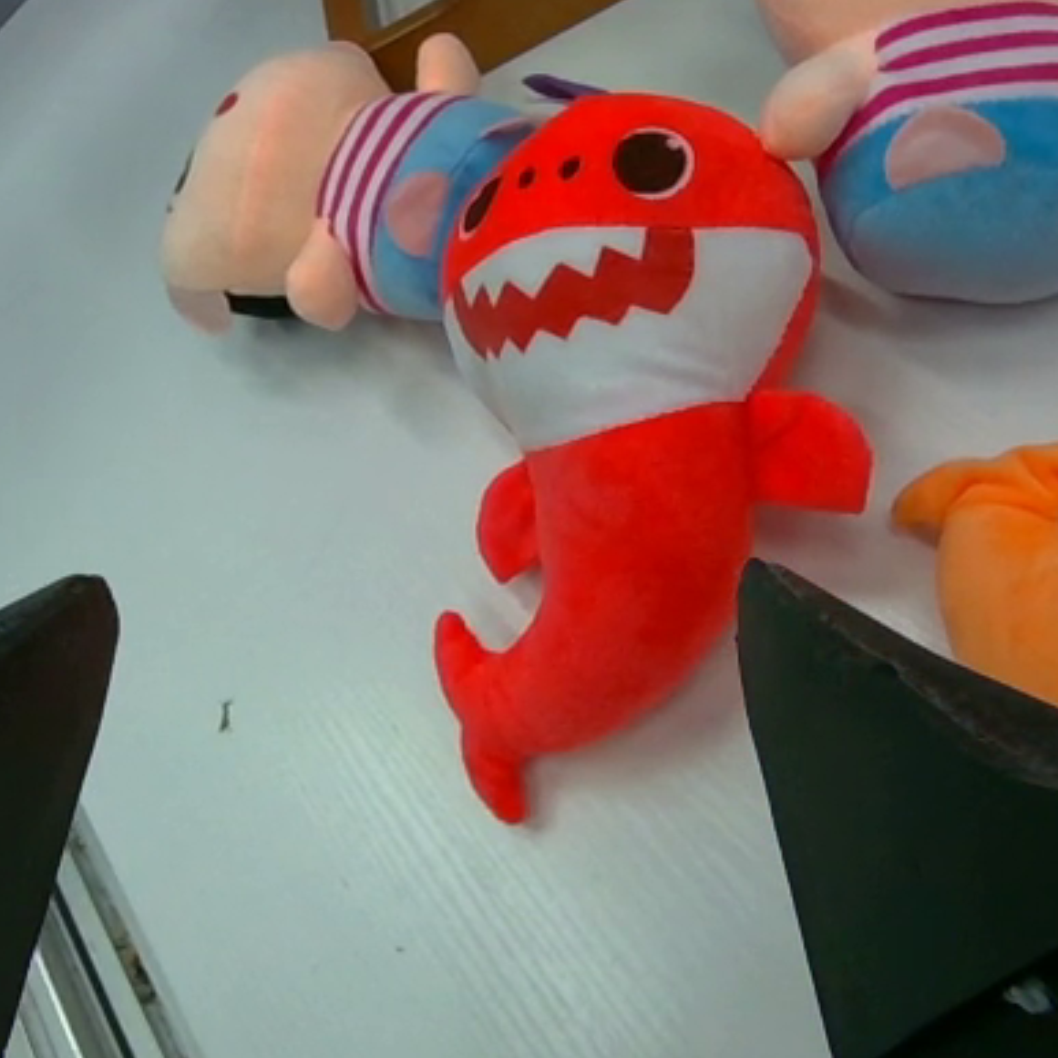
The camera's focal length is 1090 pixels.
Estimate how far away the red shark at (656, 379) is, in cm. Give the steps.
Physical span: about 17.5 cm
Opposite edges: (649, 709), (663, 100)
Apparent span = sqrt((663 - 649)^2 + (709 - 100)^2) = 609 px
Distance = focal length * physical span / apparent span = 1090 * 17.5 / 609 = 31.3 cm
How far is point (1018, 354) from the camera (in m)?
0.331
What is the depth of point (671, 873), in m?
0.313
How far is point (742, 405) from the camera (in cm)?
30.0
